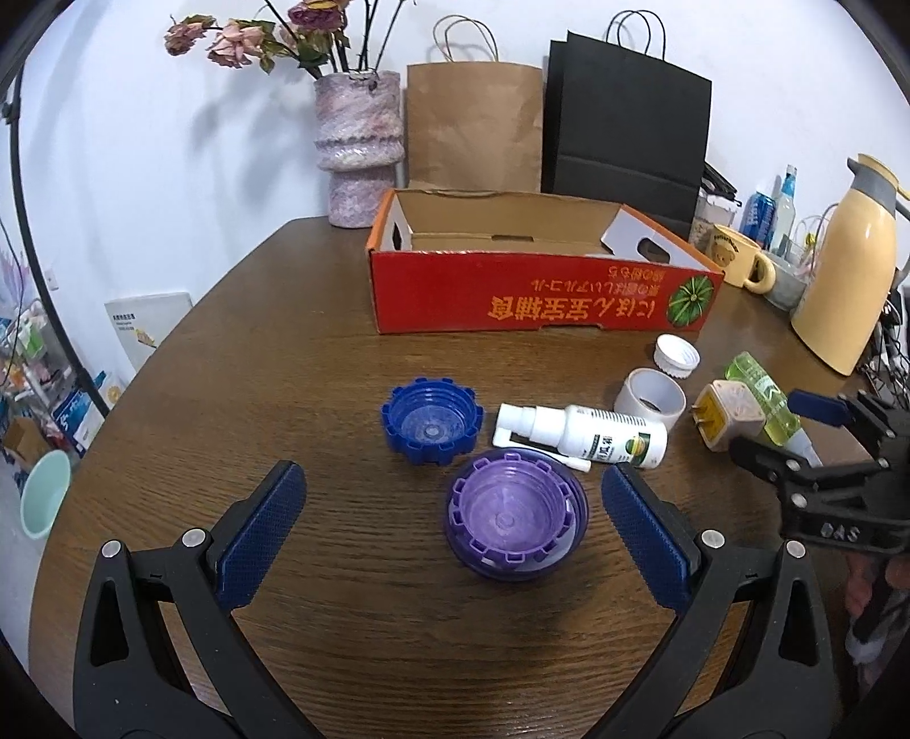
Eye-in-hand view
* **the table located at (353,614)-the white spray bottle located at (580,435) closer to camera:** table
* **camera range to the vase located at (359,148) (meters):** 0.39
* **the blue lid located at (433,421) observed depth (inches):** 7
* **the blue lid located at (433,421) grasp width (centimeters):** 5
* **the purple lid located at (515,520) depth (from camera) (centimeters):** 14
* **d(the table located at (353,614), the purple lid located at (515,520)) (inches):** 3
